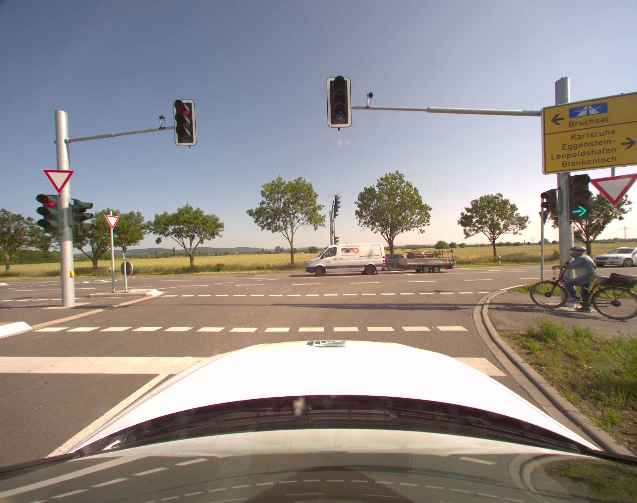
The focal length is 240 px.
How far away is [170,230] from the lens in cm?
3437

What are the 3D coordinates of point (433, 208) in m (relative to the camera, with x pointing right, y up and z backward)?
(15.11, 5.57, -32.67)

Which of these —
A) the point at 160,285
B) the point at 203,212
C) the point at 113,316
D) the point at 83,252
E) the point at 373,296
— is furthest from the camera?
the point at 83,252

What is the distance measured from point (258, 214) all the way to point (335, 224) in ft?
42.7

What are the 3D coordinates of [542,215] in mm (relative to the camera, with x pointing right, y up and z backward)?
(8022, 1251, -8716)

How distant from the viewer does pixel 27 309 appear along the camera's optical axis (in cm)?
733

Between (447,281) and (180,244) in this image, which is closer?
(447,281)

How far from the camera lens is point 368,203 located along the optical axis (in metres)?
34.4

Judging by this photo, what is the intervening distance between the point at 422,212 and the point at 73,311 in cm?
3457

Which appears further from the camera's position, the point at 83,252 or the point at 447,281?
the point at 83,252

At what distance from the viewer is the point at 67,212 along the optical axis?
294 inches

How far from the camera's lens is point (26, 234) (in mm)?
37953

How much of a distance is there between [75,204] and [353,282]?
36.9ft

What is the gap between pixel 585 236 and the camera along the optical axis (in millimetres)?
34966

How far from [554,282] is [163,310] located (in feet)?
34.5

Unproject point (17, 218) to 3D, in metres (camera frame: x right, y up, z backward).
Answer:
(-44.77, 4.54, -34.96)

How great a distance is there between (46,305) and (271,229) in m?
28.1

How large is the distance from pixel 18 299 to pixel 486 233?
4361 centimetres

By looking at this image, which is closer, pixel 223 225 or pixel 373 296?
pixel 373 296

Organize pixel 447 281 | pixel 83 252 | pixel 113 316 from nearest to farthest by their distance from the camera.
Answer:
pixel 113 316 → pixel 447 281 → pixel 83 252

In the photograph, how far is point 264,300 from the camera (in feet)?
26.2

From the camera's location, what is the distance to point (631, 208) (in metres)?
32.3

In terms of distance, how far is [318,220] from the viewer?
34233 mm
